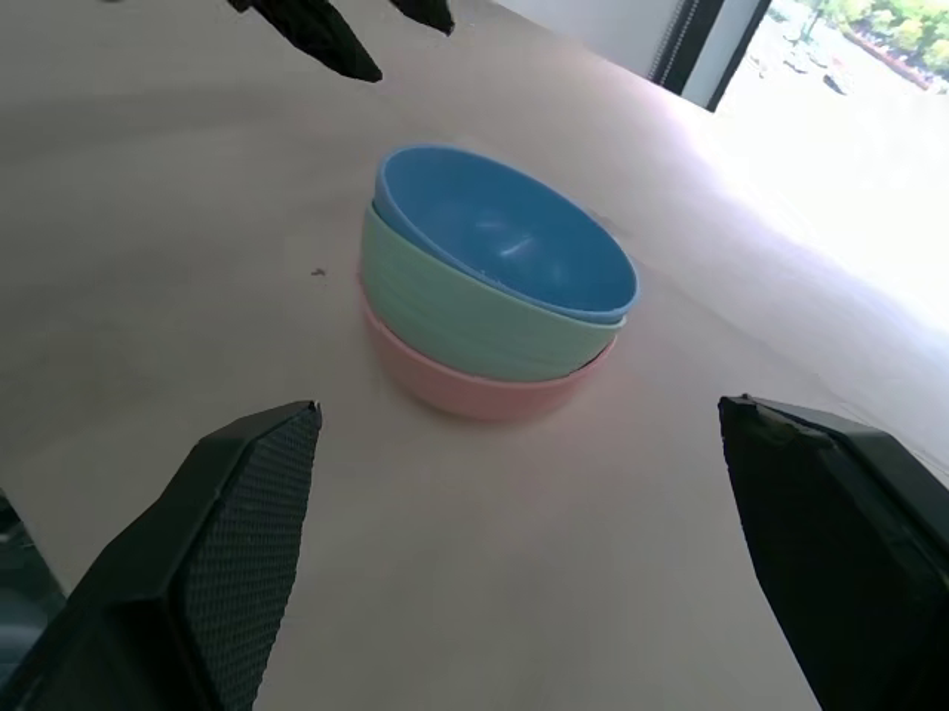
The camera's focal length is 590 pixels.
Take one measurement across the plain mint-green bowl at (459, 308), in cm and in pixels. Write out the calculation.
Physical size ≈ 11.3 cm
Edge pixels: (362, 265), (584, 364)
Size in the image = √((584 - 362)² + (364 - 265)²) = 243 px
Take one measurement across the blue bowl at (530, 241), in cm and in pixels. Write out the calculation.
Physical size ≈ 13.6 cm
Edge pixels: (379, 166), (637, 294)
Size in the image = √((637 - 379)² + (294 - 166)²) = 288 px
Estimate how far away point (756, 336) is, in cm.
41.3
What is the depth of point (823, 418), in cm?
7.9
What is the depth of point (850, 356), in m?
0.434
